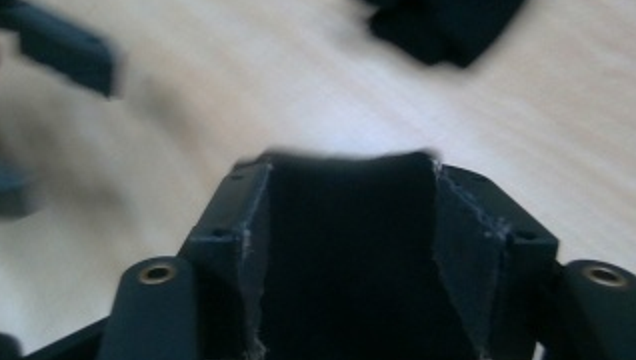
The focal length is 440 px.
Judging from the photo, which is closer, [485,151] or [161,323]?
[161,323]

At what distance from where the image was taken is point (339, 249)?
0.565ft

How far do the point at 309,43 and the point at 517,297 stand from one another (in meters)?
0.19

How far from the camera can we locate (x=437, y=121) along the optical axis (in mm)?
203

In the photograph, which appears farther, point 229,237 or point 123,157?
point 123,157

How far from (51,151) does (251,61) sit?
4.26 inches

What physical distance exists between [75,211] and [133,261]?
4.0cm

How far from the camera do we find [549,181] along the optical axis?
184mm

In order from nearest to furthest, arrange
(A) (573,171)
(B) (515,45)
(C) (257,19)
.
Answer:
(A) (573,171), (B) (515,45), (C) (257,19)

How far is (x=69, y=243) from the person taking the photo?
0.594ft

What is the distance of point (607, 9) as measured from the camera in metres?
0.24

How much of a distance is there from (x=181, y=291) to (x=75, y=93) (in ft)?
0.66

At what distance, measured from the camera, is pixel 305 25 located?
242mm

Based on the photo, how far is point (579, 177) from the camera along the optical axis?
18.4 centimetres

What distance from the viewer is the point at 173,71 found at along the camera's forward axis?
0.23 m

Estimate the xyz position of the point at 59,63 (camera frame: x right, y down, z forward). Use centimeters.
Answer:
(-9.8, -4.5, 16.3)

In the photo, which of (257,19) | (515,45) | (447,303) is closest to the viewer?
(447,303)

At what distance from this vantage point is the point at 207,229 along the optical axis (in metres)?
0.07

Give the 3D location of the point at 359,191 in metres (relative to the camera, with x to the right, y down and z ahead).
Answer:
(0.017, 0.005, 0.183)

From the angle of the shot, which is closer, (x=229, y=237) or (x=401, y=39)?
(x=229, y=237)

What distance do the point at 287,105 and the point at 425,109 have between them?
66mm

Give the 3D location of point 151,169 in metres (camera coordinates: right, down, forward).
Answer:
(-0.077, -0.005, 0.198)

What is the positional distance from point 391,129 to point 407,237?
55 mm
